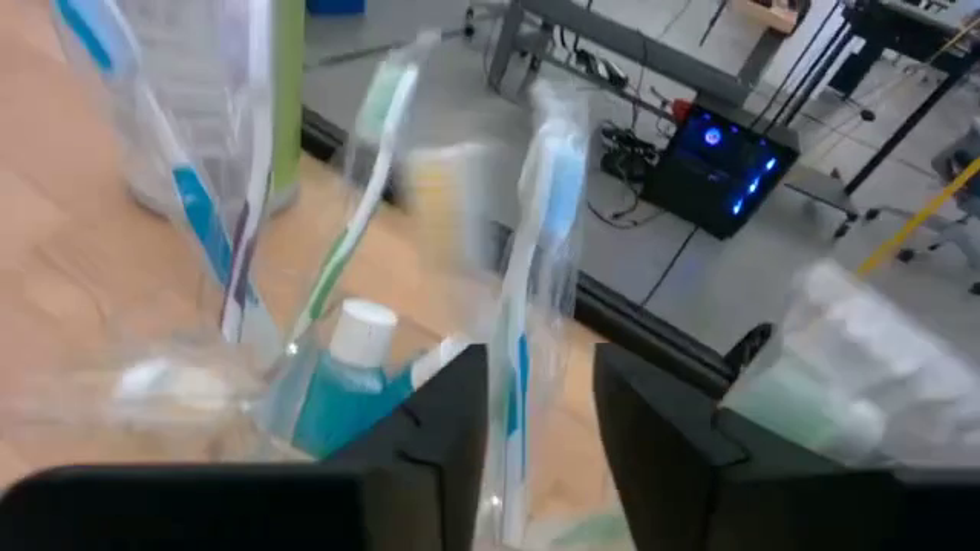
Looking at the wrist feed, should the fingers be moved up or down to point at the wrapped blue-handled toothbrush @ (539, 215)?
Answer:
up
